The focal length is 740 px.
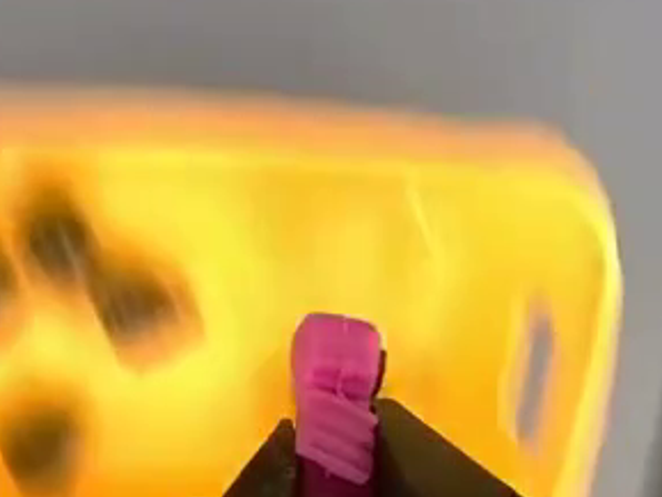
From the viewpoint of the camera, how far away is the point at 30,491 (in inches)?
7.03

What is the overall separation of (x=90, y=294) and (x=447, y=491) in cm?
12.3

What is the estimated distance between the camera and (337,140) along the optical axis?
19.4cm

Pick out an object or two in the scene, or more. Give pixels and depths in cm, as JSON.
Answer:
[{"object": "yellow tray", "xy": [175, 237], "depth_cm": 18.2}, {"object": "magenta trinket", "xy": [335, 443], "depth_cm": 9.2}]

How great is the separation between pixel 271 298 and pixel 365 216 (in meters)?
0.03

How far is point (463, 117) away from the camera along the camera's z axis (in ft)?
0.67

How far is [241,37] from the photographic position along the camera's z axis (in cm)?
18.4

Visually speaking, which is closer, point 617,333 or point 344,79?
point 344,79

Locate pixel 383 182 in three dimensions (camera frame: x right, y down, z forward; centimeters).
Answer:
(1.2, -1.6, 19.3)

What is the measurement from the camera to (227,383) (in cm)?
19.3

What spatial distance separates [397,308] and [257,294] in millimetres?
38

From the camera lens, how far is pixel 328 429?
0.09 m

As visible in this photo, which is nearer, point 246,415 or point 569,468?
point 569,468

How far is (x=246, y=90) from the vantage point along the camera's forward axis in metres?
0.19

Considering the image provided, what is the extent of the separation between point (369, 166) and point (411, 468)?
0.12 metres

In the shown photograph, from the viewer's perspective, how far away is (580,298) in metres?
0.16

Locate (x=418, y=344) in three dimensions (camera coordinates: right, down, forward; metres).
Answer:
(0.023, 0.026, 0.203)

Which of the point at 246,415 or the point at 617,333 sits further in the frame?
the point at 617,333
